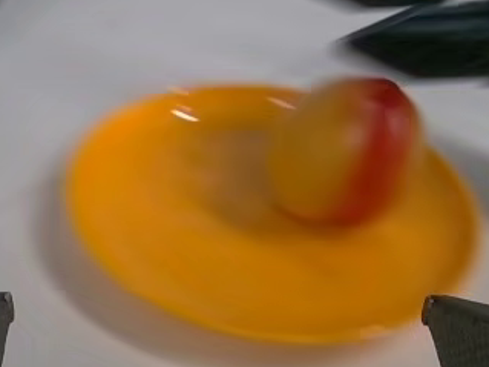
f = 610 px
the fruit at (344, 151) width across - 7.3 cm
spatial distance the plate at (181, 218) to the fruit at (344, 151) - 8.0 cm
